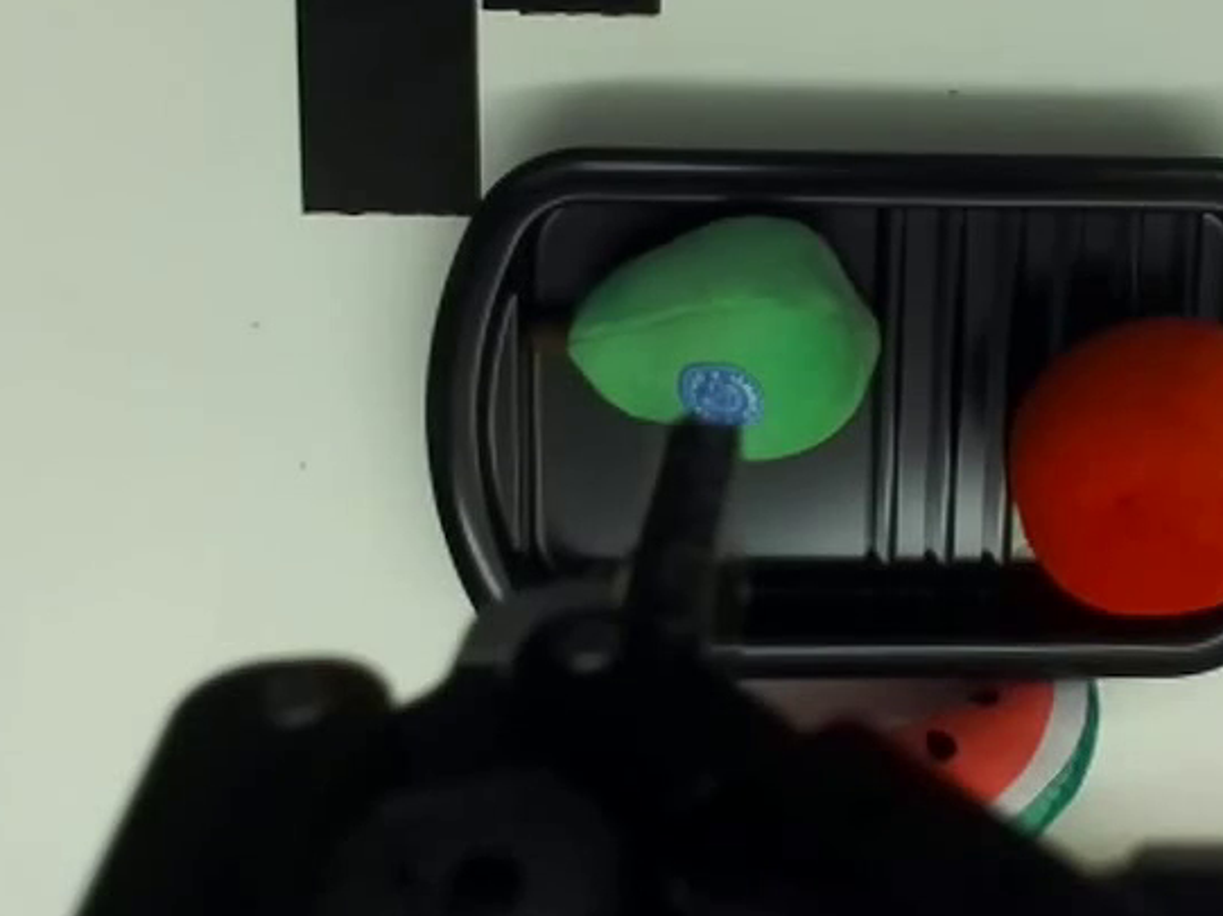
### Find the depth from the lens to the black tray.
45.4 centimeters

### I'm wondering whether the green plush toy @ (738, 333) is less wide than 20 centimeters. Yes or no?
yes

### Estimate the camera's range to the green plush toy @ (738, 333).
42.5 centimeters

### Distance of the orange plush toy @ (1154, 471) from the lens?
42.2 centimeters

